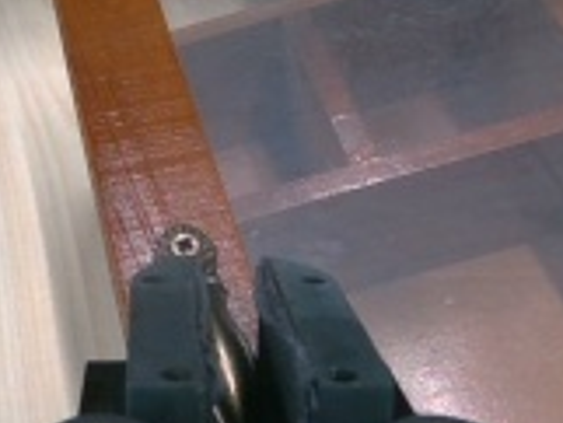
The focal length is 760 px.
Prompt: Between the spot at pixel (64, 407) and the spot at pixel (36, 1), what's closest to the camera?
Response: spot at pixel (64, 407)

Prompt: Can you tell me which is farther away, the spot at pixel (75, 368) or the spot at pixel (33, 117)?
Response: spot at pixel (33, 117)

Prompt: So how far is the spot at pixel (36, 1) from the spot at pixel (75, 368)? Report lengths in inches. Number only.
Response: 6.9

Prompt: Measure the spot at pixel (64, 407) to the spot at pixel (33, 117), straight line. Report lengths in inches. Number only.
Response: 4.7

